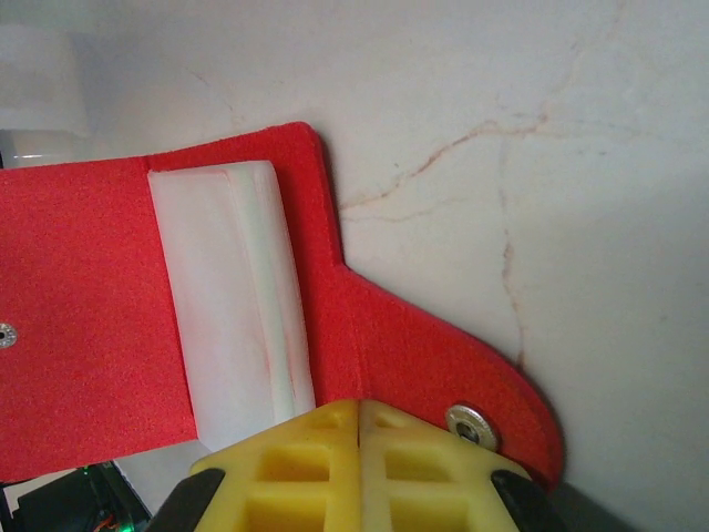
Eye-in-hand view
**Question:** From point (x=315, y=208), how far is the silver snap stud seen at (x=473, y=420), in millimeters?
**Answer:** Close to 49 mm.

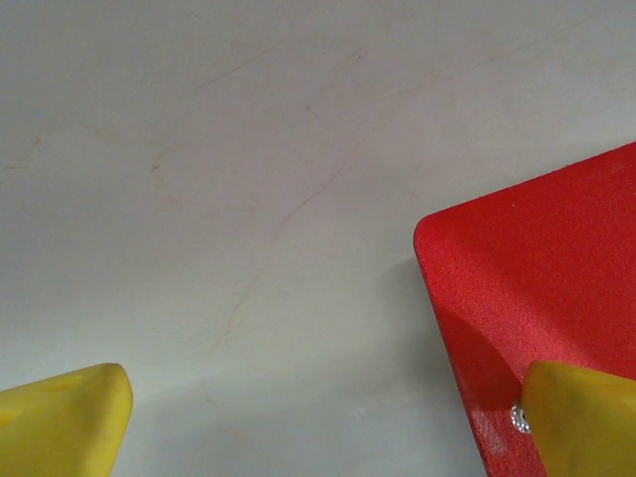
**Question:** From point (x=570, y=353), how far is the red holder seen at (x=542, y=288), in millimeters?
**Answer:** Close to 19 mm.

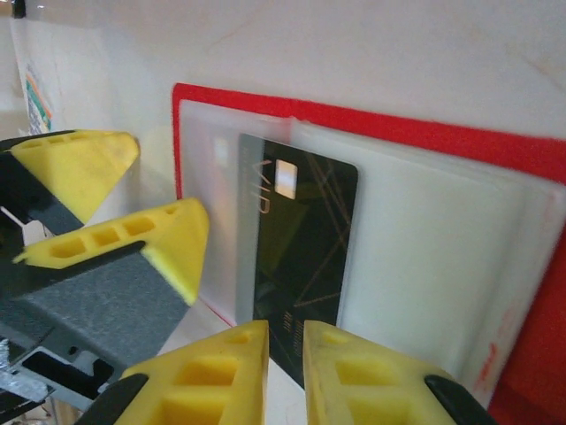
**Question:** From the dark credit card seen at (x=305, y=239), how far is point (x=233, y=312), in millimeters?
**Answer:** Close to 72 mm.

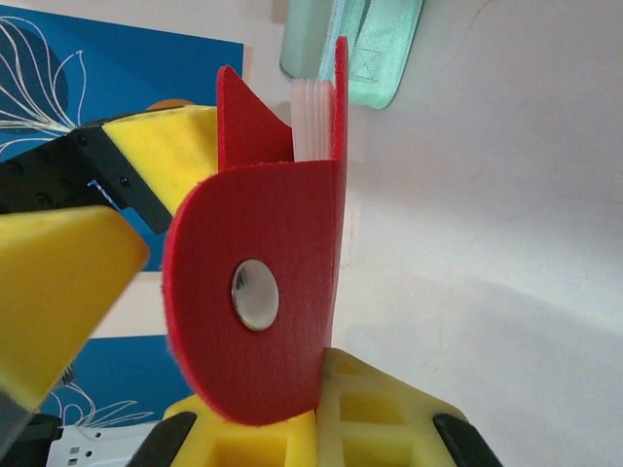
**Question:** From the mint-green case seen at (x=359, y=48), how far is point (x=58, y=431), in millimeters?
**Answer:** Close to 494 mm.

